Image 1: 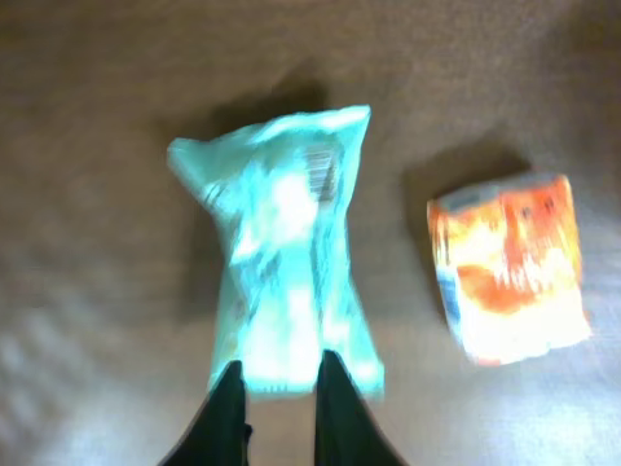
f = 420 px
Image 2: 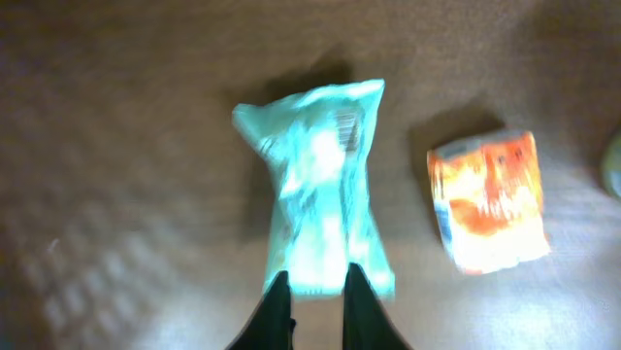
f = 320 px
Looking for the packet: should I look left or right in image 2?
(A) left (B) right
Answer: (B)
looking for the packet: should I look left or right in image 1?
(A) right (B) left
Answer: (A)
